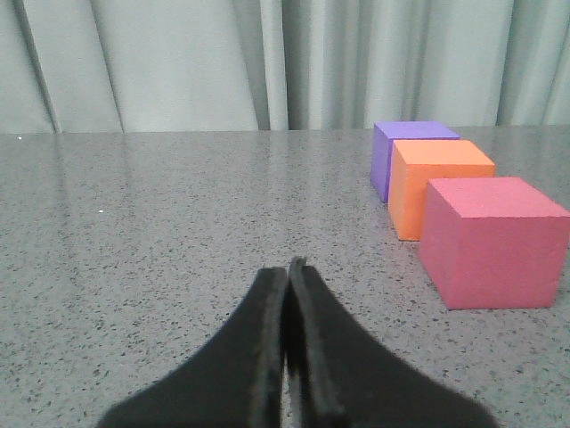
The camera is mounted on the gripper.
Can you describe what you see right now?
I see three colored blocks in a row on the right side of a speckled gray surface, with a pale curtain-like backdrop behind it and a dark pointed shape at the bottom that looks like part of my gripper.
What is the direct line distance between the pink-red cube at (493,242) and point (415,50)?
The real-world distance between the pink-red cube at (493,242) and point (415,50) is approximately 484 mm.
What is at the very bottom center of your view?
It is a dark, pointed shape that looks like part of my gripper.
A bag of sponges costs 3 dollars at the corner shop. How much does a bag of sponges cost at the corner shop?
A bag of sponges costs 3 dollars.
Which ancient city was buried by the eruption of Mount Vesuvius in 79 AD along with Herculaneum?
Pompeii was buried by that eruption.
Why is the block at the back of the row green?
It's not green, it's purple.
